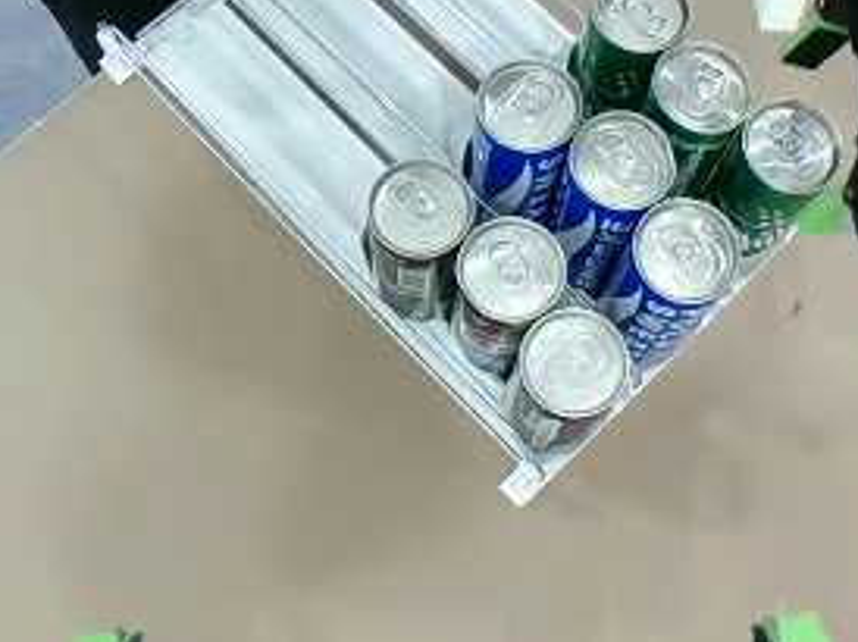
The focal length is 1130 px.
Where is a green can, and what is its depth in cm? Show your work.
Location: (784, 158)
Edge pixels: (735, 144), (810, 206)
Apparent span = sqrt((810 - 735)^2 + (206 - 144)^2) = 97 px
Physical span ≈ 4.8 cm
Depth = focal length * physical span / apparent span = 1130 * 4.8 / 97 = 55.9 cm
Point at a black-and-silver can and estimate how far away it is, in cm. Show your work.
Location: (424, 205)
Edge pixels: (369, 225), (456, 249)
Apparent span = sqrt((456 - 369)^2 + (249 - 225)^2) = 90 px
Physical span ≈ 4.3 cm
Depth = focal length * physical span / apparent span = 1130 * 4.3 / 90 = 54.0 cm
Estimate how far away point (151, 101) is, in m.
0.684
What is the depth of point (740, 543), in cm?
62.0
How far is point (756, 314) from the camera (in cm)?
65.7
